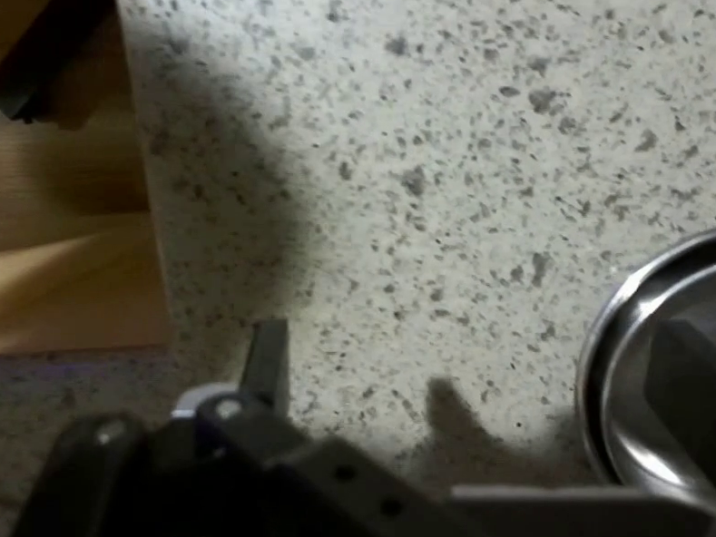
**Question:** Which of the two, pixel (3, 336) or pixel (126, 155), is further from the camera? Reply in plain English.
**Answer:** pixel (126, 155)

**Question:** Distance of pixel (14, 21) from the lens? Reply in plain English.
**Answer:** 1076 mm or so.

**Question:** Pixel (147, 85) closer than 490 mm to the lens? (yes/no)
**Answer:** yes

